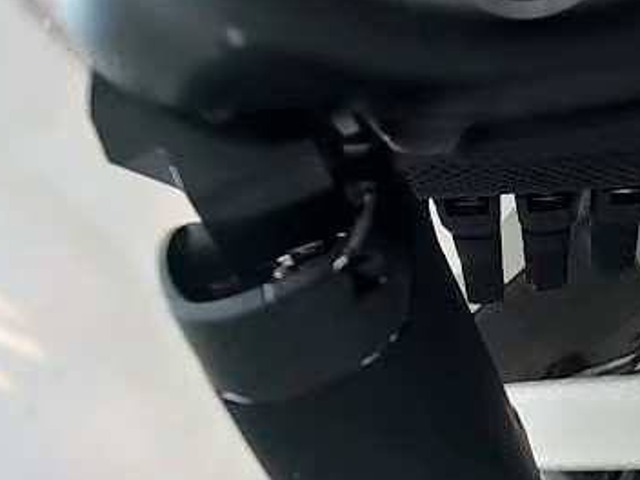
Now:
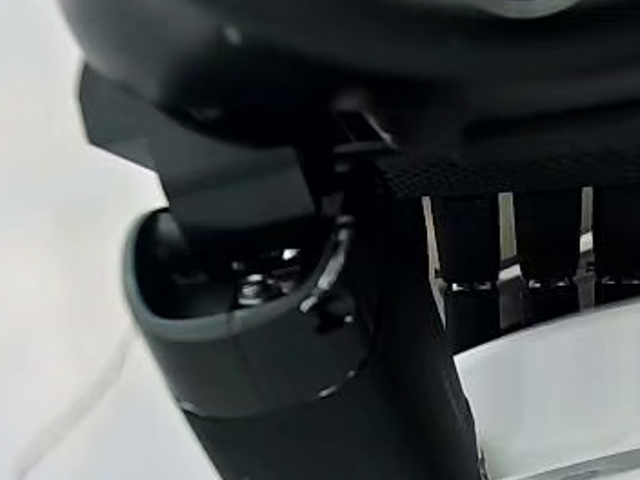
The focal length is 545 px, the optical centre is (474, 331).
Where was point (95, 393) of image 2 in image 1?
out of view
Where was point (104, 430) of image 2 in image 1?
out of view
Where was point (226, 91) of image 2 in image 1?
on the gripper
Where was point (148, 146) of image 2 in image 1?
on the gripper
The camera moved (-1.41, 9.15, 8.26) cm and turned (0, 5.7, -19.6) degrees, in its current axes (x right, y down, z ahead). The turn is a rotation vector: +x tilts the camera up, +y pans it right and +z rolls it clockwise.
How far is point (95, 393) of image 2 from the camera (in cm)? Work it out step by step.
Match in image 1: out of view, so can't triangulate
Estimated depth ≈ 37.2 cm
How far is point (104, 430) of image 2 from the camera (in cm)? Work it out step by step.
Match in image 1: out of view, so can't triangulate
Estimated depth ≈ 37.2 cm
